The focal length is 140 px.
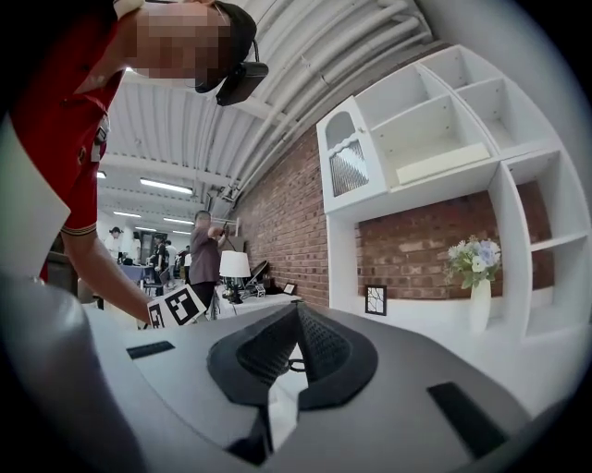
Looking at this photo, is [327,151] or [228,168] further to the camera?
[228,168]

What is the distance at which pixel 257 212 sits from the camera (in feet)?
7.17

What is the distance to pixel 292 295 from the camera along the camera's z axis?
122.4cm

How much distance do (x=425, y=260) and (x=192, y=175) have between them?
3.53 metres

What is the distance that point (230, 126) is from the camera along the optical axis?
62.12 inches

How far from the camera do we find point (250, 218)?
7.909ft

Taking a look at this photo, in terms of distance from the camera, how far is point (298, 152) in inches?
58.80

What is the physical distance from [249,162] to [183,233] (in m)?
3.50

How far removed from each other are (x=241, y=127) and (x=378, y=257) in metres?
2.27

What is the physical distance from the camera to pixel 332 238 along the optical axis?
0.64m

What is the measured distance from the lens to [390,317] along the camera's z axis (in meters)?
0.54

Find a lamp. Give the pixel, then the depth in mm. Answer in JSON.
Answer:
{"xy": [235, 266], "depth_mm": 920}

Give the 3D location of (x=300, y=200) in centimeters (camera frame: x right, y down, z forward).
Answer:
(3.0, -35.3, 135.4)

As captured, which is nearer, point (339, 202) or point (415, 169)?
point (415, 169)

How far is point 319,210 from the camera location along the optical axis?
1133 mm

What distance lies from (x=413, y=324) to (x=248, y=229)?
2.45 meters

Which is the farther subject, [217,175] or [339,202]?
[217,175]

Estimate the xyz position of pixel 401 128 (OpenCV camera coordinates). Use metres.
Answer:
(0.469, -0.479, 0.446)
